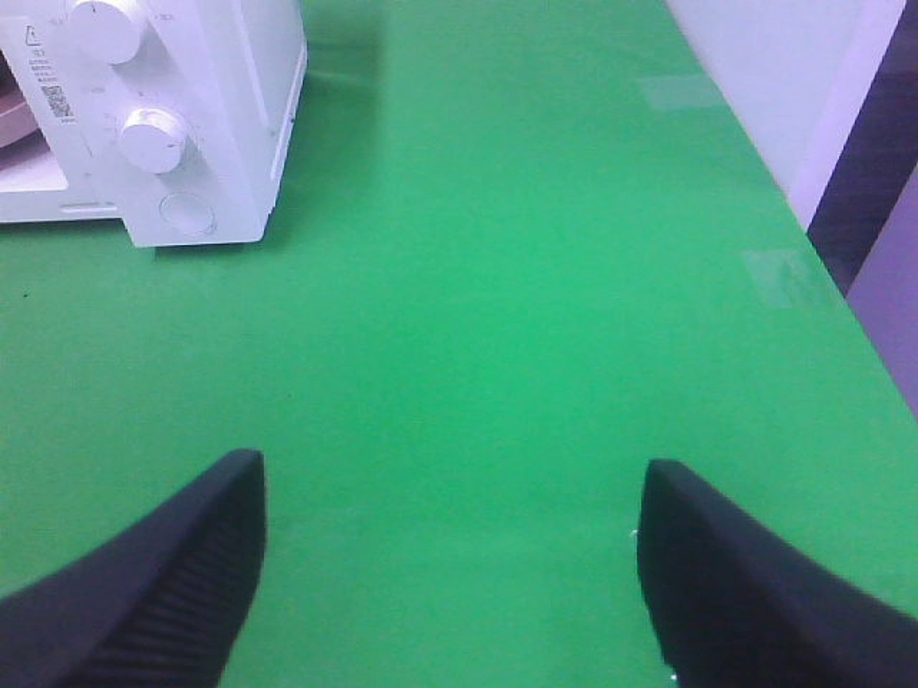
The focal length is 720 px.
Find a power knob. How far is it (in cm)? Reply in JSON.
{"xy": [106, 27], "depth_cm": 38.5}
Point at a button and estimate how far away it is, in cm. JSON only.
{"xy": [187, 214], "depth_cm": 49.4}
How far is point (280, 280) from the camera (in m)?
0.510
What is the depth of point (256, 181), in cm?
49.6
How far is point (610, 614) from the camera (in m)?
0.345
